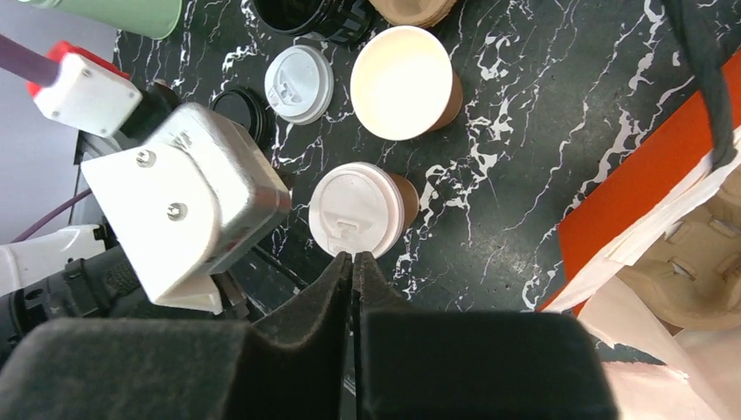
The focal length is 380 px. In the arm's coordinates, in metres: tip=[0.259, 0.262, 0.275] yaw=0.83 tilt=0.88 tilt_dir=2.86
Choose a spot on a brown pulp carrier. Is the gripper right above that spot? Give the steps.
Brown pulp carrier: pixel (699, 262)
Spot straight below the gripper: (485, 205)
Gap right in the image ≈ 0.167 m
Gap up in the image ≈ -0.037 m
Image right, in the arm's axes = (cos(yaw), sin(yaw)) = (cos(0.83), sin(0.83)) = (0.675, 0.738)
Image up, in the arm's axes = (-sin(yaw), cos(yaw)) = (-0.738, 0.675)
Move = gap right · image right + gap up · image up = 0.167 · (0.675, 0.738) + (-0.037) · (-0.738, 0.675) = (0.140, 0.098) m
Target = tip + move = (0.259, 0.262) + (0.140, 0.098) = (0.399, 0.360) m
Distance to move = √(0.140² + 0.098²) = 0.171 m
Lined up (within 0.02 m)? 0.171 ≥ 0.02, so no
